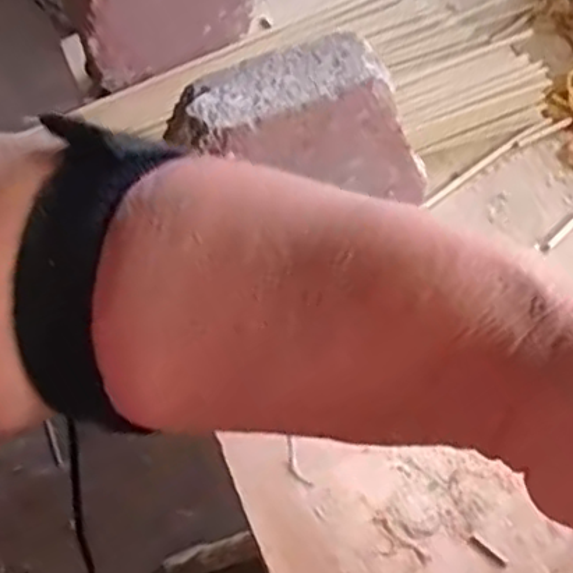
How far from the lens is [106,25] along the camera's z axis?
0.51m

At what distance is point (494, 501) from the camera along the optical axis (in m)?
0.34

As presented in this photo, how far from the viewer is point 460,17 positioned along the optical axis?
0.59 meters

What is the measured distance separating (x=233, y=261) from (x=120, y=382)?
44 millimetres

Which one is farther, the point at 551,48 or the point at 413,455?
the point at 551,48

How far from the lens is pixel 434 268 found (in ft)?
0.59

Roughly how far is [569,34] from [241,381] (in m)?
0.47

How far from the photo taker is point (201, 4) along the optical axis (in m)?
0.54

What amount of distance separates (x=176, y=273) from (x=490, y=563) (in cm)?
19.8

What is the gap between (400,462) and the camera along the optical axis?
358mm

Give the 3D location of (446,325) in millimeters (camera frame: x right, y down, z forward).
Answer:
(34, 8, 175)

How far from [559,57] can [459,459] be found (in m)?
0.32

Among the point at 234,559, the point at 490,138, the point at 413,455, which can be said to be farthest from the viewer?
the point at 234,559

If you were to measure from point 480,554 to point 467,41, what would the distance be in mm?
356

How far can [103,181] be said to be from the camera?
0.698 feet

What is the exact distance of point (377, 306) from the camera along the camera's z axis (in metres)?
0.18

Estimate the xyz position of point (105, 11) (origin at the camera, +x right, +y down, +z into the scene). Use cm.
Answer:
(-10.1, -15.3, 50.1)

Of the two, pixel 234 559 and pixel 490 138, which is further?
pixel 234 559

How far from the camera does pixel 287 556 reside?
32.9 cm

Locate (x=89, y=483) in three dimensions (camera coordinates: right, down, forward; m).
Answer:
(-0.269, 0.272, 1.157)

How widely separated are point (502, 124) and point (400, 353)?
14.13 inches

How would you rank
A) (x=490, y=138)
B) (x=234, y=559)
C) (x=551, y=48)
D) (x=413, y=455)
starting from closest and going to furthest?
(x=413, y=455) → (x=490, y=138) → (x=551, y=48) → (x=234, y=559)
